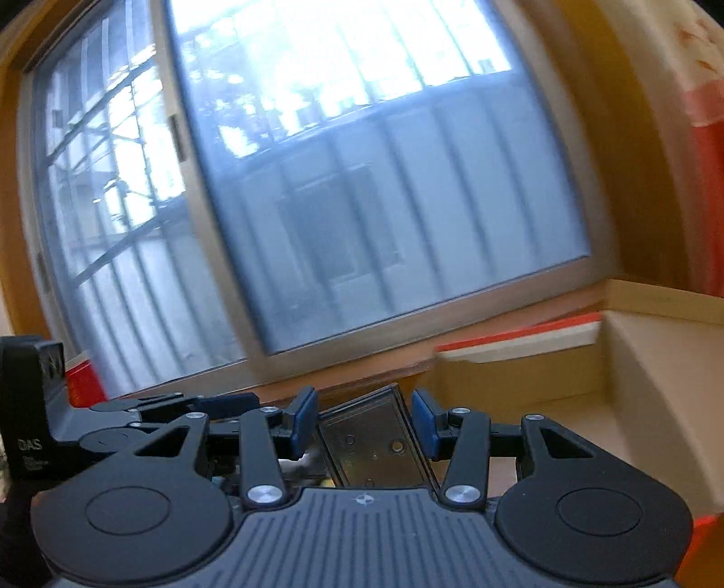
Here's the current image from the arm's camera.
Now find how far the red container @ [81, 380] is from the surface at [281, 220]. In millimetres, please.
approx 726 millimetres
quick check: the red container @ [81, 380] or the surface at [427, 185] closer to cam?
The surface at [427, 185] sits closer.
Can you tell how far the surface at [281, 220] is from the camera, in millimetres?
Its depth is about 583 millimetres.
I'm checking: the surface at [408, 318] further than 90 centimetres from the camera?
No
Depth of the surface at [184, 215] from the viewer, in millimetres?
Roughly 690 millimetres.
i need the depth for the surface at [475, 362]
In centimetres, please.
Roughly 41.7 centimetres from the viewpoint.
